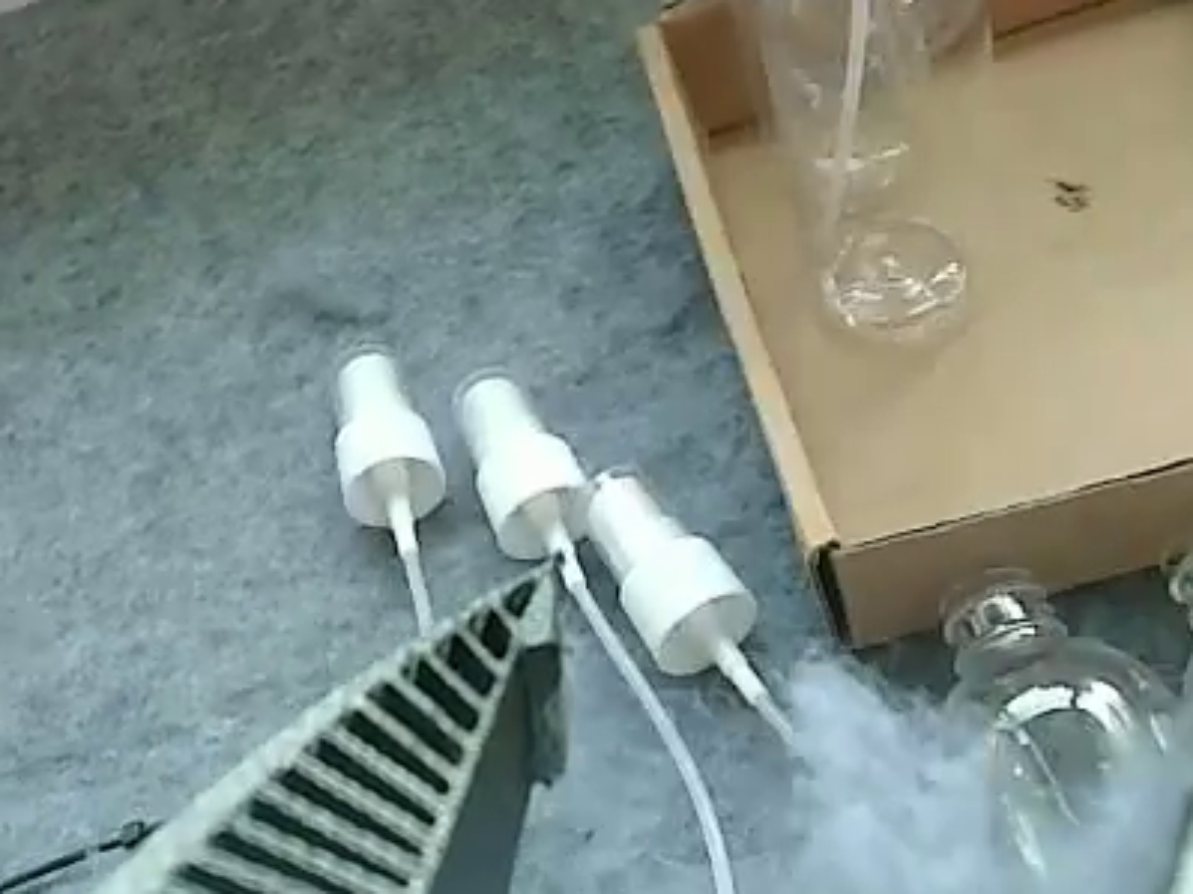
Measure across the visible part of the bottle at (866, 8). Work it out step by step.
Actual size ~ 3.8 cm
Opposite edges: (763, 8), (985, 8)
Size in pixels = 985 - 763 = 222 px
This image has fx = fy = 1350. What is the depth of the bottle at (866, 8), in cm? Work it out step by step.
Depth = focal length * actual size / size in pixels = 1350 * 3.8 / 222 = 23.1 cm
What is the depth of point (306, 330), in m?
0.346
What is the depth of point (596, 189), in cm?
34.7
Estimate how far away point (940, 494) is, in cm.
27.1
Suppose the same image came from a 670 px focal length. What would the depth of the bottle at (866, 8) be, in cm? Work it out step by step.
Depth = focal length * actual size / size in pixels = 670 * 3.8 / 222 = 11.5 cm
